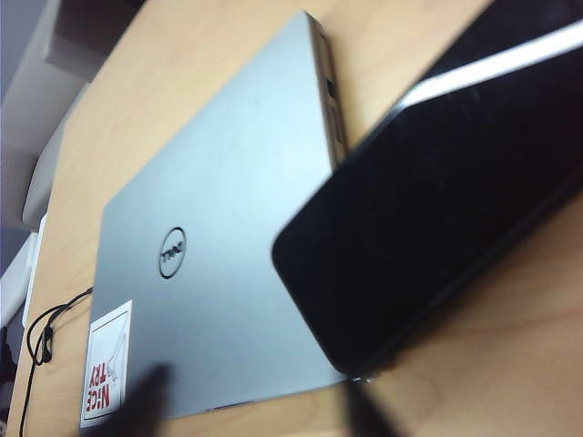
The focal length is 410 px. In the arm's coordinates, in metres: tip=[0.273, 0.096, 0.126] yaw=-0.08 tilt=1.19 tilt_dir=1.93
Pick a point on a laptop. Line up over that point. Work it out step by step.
Laptop: at (193, 225)
Going straight down, the gripper lands at: (462, 398)
Gap right in the image ≈ -0.173 m
Gap up in the image ≈ 0.117 m
Image right, in the arm's axes = (cos(yaw), sin(yaw)) = (cos(-0.08), sin(-0.08)) = (0.997, -0.080)
Image up, in the arm's axes = (-sin(yaw), cos(yaw)) = (0.080, 0.997)
Move = gap right × image right + gap up × image up = -0.173 × (0.997, -0.080) + 0.117 × (0.080, 0.997) = (-0.163, 0.130) m
New position = tip + move = (0.273, 0.096) + (-0.163, 0.130) = (0.110, 0.226) m
Distance to move = √((-0.163)² + 0.130²) = 0.208 m
Already lined up (within 0.02 m)? 0.208 ≥ 0.02, so no
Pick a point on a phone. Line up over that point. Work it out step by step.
Phone: at (476, 155)
Going straight down, the gripper lands at: (462, 398)
Gap right in the image ≈ 0.029 m
Gap up in the image ≈ 0.087 m
Image right, in the arm's axes = (cos(yaw), sin(yaw)) = (cos(-0.08), sin(-0.08)) = (0.997, -0.080)
Image up, in the arm's axes = (-sin(yaw), cos(yaw)) = (0.080, 0.997)
Move = gap right × image right + gap up × image up = 0.029 × (0.997, -0.080) + 0.087 × (0.080, 0.997) = (0.036, 0.084) m
New position = tip + move = (0.273, 0.096) + (0.036, 0.084) = (0.309, 0.180) m
Distance to move = √(0.036² + 0.084²) = 0.091 m
Already lined up (within 0.02 m)? 0.091 ≥ 0.02, so no
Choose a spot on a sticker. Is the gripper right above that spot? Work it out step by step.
Sticker: at (107, 345)
Going straight down, the gripper lands at: (462, 398)
Gap right in the image ≈ -0.305 m
Gap up in the image ≈ 0.046 m
Image right, in the arm's axes = (cos(yaw), sin(yaw)) = (cos(-0.08), sin(-0.08)) = (0.997, -0.080)
Image up, in the arm's axes = (-sin(yaw), cos(yaw)) = (0.080, 0.997)
Move = gap right × image right + gap up × image up = -0.305 × (0.997, -0.080) + 0.046 × (0.080, 0.997) = (-0.300, 0.070) m
New position = tip + move = (0.273, 0.096) + (-0.300, 0.070) = (-0.027, 0.166) m
Distance to move = √((-0.300)² + 0.070²) = 0.308 m
Lined up (within 0.02 m)? 0.308 ≥ 0.02, so no
